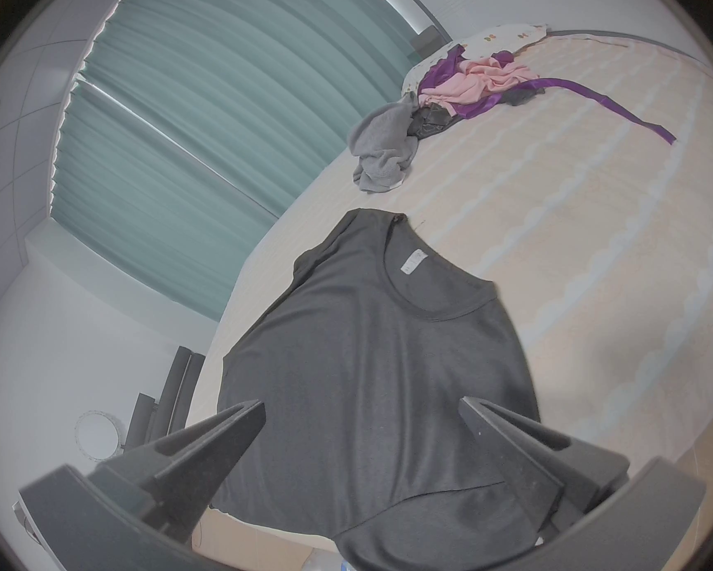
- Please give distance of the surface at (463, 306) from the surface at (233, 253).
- 2085 mm
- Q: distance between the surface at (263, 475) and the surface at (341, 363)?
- 207 mm
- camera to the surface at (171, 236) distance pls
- 1600 mm
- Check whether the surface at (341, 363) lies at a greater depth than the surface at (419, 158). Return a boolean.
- False
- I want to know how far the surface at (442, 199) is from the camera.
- 271 mm
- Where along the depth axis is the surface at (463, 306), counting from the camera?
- 174 mm
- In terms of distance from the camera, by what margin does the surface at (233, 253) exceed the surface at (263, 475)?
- 1601 mm
